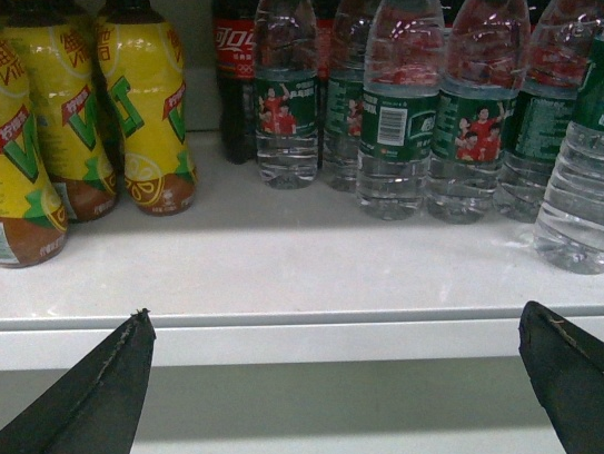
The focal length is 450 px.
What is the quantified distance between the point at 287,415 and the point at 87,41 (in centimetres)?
43.7

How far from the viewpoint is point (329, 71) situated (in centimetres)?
42.7

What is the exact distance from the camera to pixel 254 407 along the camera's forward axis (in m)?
0.530

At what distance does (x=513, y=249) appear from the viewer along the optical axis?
377mm

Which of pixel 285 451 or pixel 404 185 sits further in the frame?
pixel 285 451

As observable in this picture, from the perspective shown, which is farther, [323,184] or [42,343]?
[323,184]

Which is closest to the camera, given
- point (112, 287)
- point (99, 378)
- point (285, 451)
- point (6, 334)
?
point (99, 378)

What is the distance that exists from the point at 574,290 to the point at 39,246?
0.404m

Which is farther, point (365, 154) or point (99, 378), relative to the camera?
point (365, 154)

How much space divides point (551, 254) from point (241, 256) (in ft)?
0.807

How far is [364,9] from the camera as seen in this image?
1.247 ft

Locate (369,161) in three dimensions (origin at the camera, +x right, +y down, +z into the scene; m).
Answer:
(0.059, -0.057, 0.397)

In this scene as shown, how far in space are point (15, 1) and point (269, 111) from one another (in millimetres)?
217

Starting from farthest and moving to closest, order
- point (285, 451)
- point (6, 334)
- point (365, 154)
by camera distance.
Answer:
point (285, 451) > point (365, 154) > point (6, 334)

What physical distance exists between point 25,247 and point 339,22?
31.9cm

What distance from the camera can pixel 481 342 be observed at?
0.313 metres

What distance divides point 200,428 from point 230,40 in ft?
1.395

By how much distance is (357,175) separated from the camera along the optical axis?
1.390 ft

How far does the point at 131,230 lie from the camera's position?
0.399m

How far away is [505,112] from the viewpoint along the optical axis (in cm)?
36.0

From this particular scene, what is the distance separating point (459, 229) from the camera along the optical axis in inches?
15.92

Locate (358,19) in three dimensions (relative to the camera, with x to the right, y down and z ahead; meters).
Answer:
(0.048, -0.177, 0.384)

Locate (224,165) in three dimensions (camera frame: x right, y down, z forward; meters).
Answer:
(-0.092, -0.073, 0.530)
